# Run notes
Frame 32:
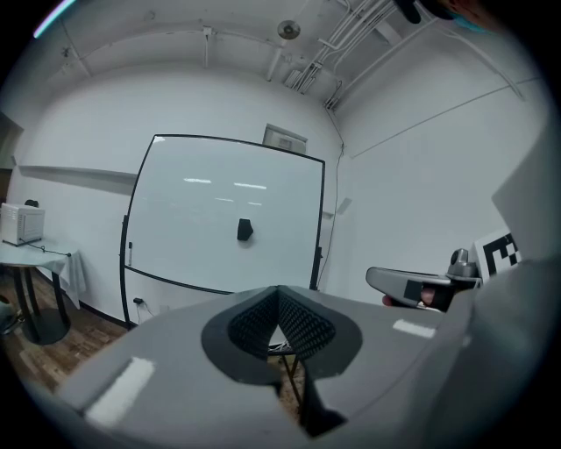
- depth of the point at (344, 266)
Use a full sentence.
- The distance between the lens and the point at (344, 266) is 47.5 inches.
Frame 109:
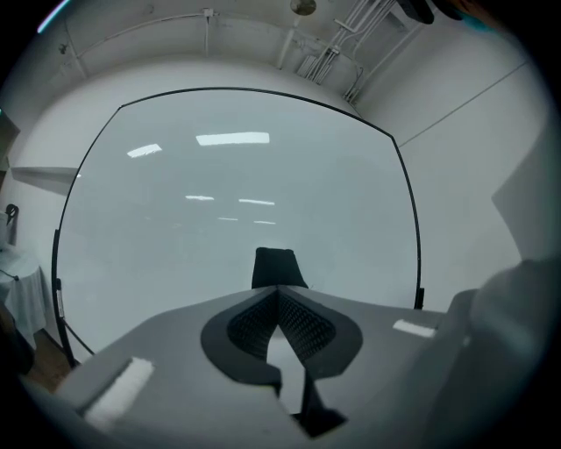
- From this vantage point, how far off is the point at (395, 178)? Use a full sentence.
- From where the picture was taken, the point at (395, 178) is about 12.9 inches away.
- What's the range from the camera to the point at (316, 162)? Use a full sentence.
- The estimated depth of the point at (316, 162) from the camera is 10.9 inches.
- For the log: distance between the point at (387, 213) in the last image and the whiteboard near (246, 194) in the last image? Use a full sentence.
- The straight-line distance between the point at (387, 213) in the last image and the whiteboard near (246, 194) in the last image is 13.4 inches.
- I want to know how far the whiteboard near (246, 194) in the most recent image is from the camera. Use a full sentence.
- The whiteboard near (246, 194) in the most recent image sits 9.2 inches from the camera.
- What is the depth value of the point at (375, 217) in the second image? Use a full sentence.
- The point at (375, 217) in the second image appears at a camera distance of 10.7 inches.
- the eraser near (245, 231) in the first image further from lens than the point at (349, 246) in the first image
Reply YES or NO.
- NO
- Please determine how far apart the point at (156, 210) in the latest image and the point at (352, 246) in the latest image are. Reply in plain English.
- Straight-line distance, the point at (156, 210) in the latest image to the point at (352, 246) in the latest image: 15.3 inches.
